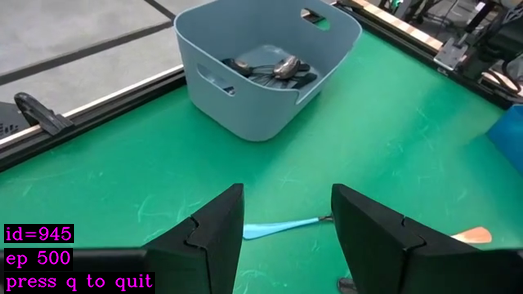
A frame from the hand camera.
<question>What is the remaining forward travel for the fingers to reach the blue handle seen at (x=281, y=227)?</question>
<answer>164 millimeters.</answer>
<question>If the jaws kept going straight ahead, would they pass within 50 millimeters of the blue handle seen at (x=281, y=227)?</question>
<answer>No.</answer>
